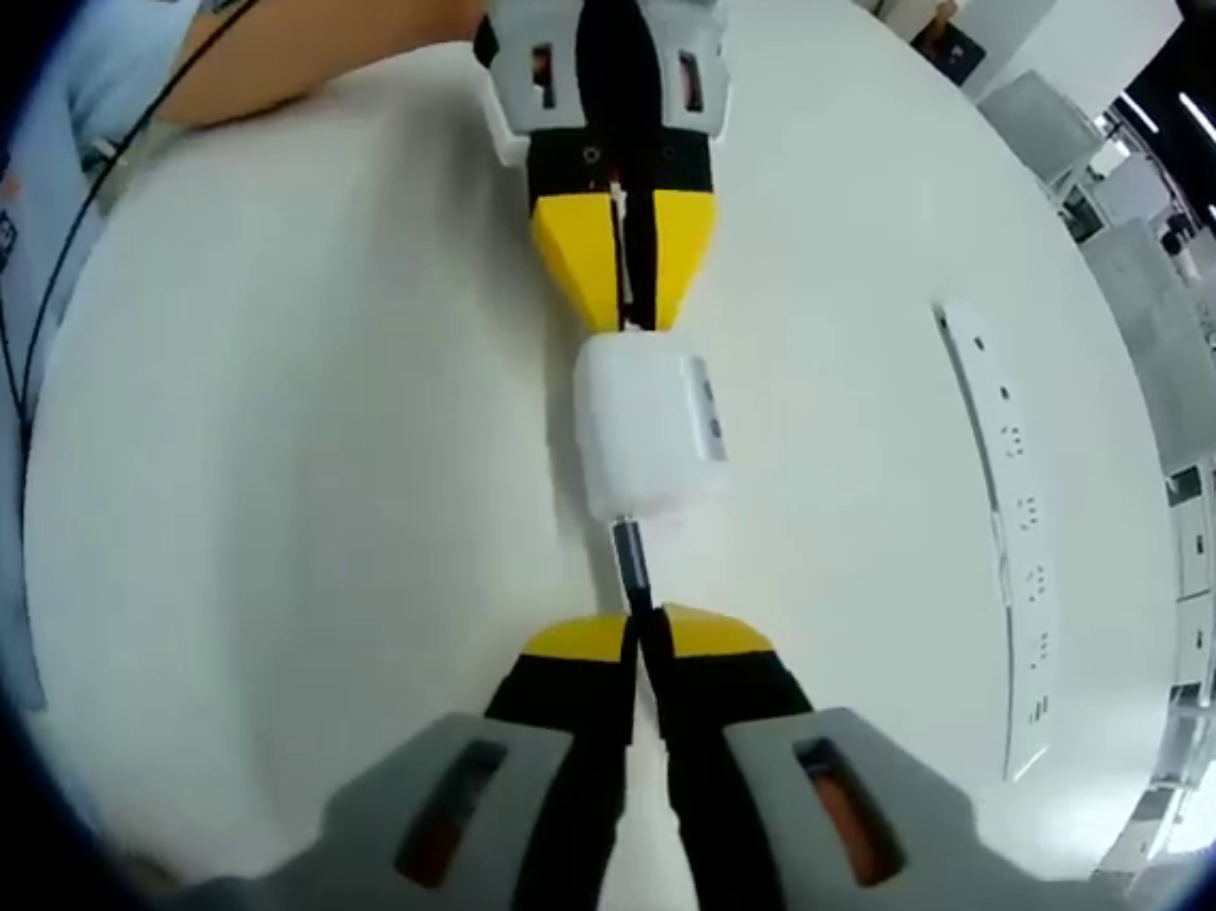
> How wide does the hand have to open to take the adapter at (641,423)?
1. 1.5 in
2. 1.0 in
1.
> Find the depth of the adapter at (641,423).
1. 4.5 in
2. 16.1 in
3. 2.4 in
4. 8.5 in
1.
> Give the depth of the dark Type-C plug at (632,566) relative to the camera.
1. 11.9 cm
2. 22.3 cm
1.
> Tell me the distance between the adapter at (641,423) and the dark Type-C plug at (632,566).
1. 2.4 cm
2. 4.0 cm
2.
